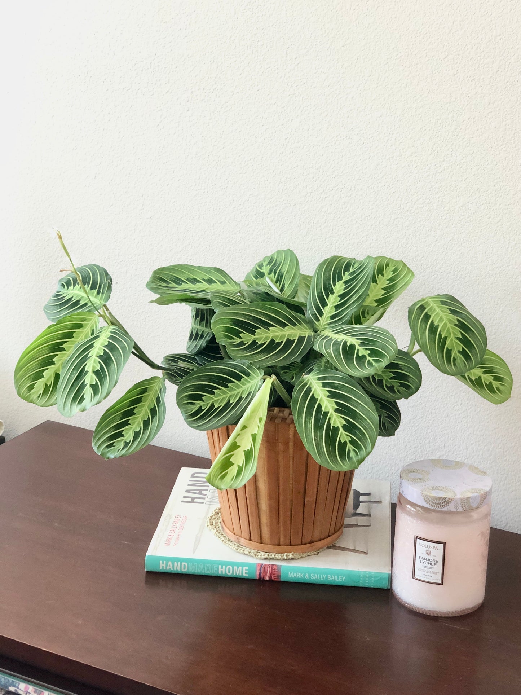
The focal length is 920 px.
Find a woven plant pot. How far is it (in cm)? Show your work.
Location: (283, 493)
Edge pixels: (234, 426), (316, 550)
Size in the image = sqrt((316 - 234)^2 + (550 - 426)^2) = 149 px
True size: about 17.0 cm
Depth = focal length * true size / size in the image = 920 * 17.0 / 149 = 105.0 cm
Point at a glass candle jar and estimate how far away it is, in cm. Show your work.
Location: (441, 537)
Edge pixels: (438, 615), (445, 461)
Size in the image = sqrt((445 - 438)^2 + (615 - 461)^2) = 154 px
True size: about 16.8 cm
Depth = focal length * true size / size in the image = 920 * 16.8 / 154 = 100.4 cm
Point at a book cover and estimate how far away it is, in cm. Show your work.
Location: (322, 568)
Edge pixels: (155, 534), (388, 545)
Size in the image = sqrt((388 - 155)^2 + (545 - 534)^2) = 233 px
True size: about 28.0 cm
Depth = focal length * true size / size in the image = 920 * 28.0 / 233 = 110.6 cm
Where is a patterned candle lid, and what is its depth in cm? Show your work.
Location: (445, 485)
Edge pixels: (400, 479), (491, 491)
Size in the image = sqrt((491 - 400)^2 + (491 - 479)^2) = 92 px
True size: about 10.0 cm
Depth = focal length * true size / size in the image = 920 * 10.0 / 92 = 100.0 cm
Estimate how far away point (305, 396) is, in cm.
93.1
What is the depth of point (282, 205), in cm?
125.8
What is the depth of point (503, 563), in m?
1.127
